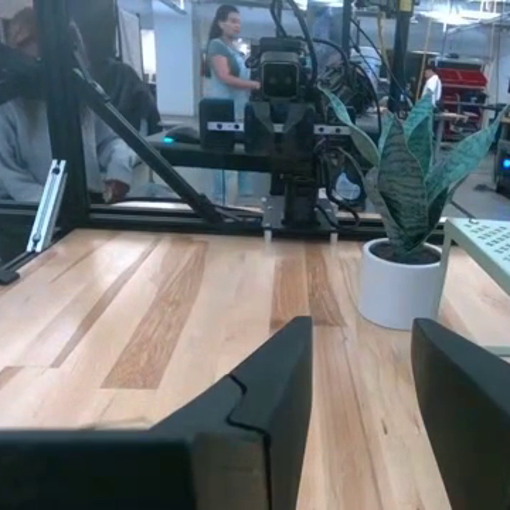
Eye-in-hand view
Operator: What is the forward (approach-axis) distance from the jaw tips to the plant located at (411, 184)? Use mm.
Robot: 339 millimeters
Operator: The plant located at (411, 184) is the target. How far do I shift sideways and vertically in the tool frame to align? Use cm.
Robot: 7.5 centimeters right, then 3.1 centimeters down
